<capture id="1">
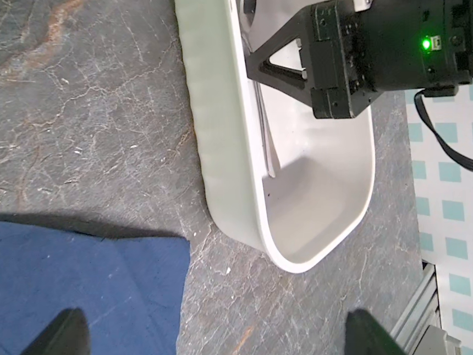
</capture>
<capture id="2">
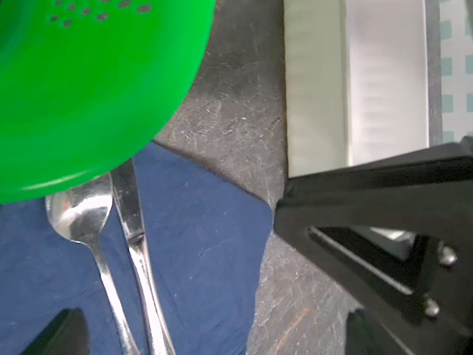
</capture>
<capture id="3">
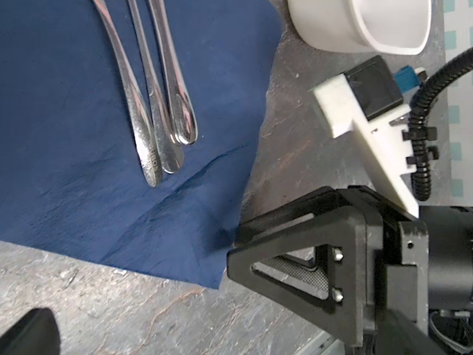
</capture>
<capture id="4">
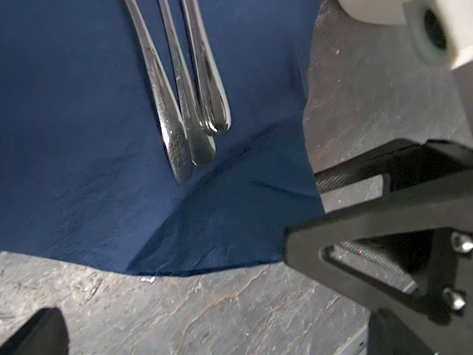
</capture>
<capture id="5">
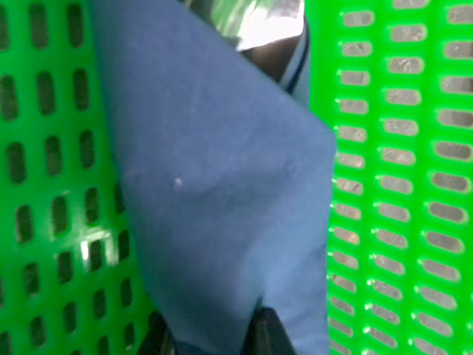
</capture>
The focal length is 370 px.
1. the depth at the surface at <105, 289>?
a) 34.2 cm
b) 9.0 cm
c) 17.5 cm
b
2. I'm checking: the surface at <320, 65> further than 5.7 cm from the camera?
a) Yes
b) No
a
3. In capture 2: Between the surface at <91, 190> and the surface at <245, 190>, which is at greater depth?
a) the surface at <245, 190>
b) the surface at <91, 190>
a
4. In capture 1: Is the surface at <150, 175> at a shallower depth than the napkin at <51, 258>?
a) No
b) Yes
a
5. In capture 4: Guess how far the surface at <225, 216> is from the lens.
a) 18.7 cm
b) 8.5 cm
a
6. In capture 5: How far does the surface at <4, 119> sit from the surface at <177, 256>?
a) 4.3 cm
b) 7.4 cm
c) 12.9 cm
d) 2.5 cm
a
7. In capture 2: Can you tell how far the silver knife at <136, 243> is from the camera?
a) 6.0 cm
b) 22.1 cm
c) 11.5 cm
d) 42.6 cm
b
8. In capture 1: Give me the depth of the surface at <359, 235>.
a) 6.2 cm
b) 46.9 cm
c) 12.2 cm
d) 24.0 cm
b
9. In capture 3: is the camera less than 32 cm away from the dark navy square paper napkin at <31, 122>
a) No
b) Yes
b
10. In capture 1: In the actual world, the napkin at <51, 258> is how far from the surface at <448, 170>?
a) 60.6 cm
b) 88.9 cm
a
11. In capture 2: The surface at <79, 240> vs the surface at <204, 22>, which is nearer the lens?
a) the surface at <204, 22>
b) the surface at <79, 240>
a
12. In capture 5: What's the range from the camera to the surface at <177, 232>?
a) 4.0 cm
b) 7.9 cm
b
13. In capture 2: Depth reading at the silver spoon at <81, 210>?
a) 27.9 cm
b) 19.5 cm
b
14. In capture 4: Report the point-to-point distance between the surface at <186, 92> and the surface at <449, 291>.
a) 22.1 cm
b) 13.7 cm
b
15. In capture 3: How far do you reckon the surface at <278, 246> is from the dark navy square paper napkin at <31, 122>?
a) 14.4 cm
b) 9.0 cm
a
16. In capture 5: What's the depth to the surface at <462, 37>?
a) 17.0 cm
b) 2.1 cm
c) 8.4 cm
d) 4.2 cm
c
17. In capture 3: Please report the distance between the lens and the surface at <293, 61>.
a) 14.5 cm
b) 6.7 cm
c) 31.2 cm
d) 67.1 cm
c
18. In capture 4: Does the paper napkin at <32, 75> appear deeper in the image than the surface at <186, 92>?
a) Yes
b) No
b
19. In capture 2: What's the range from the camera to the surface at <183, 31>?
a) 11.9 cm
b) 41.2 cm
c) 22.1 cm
a
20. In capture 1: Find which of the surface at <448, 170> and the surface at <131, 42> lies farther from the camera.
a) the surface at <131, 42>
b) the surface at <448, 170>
b
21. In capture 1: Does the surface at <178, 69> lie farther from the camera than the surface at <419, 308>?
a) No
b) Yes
a
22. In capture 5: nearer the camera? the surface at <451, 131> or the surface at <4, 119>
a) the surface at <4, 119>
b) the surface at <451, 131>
a
